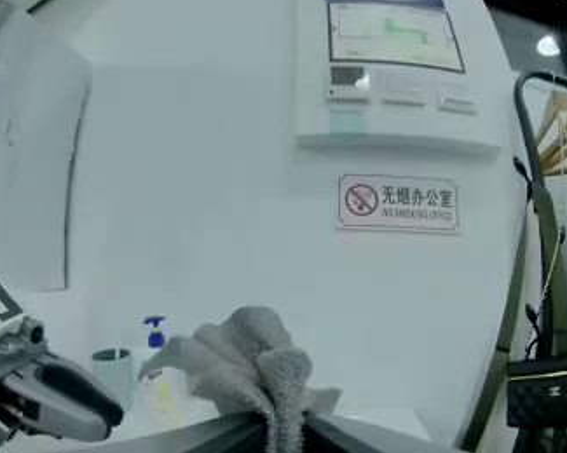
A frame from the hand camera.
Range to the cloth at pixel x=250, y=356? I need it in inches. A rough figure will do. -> 4 in.
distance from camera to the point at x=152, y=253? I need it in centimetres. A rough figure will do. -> 56 cm.
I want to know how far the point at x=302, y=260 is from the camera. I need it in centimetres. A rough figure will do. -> 52 cm.
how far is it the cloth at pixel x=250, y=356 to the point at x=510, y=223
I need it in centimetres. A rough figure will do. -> 62 cm.
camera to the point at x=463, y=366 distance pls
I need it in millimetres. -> 433 mm.
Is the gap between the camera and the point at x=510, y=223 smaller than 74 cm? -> Yes.
